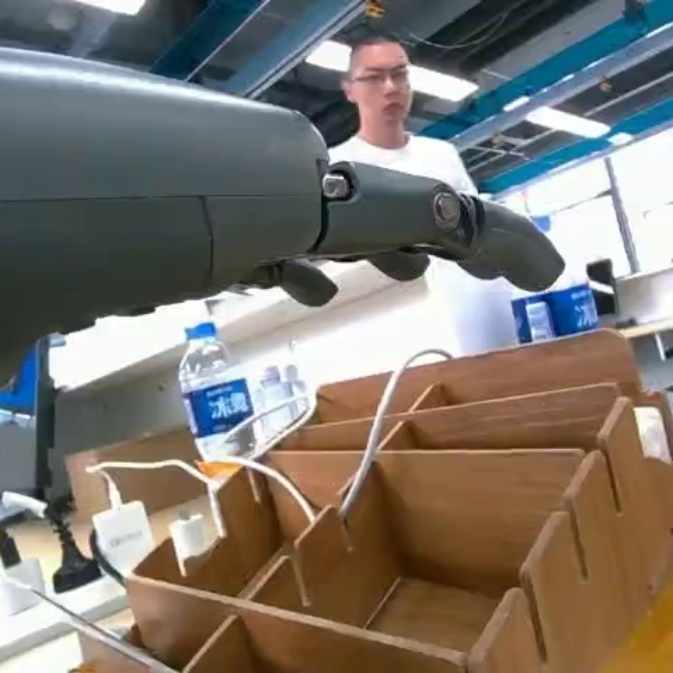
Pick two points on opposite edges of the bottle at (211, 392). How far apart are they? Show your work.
True size ≈ 6.0 cm
Edge pixels: (184, 400), (245, 384)
Apparent size = √((245 − 184)² + (400 − 384)²) = 63 px
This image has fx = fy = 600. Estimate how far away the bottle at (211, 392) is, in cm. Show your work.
Depth = focal length × true size / apparent size = 600 × 6.0 / 63 = 57.1 cm
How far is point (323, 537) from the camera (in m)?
0.23
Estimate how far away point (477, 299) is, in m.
0.51
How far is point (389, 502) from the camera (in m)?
0.24
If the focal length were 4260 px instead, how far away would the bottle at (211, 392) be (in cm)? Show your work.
Depth = focal length × true size / apparent size = 4260 × 6.0 / 63 = 405.7 cm
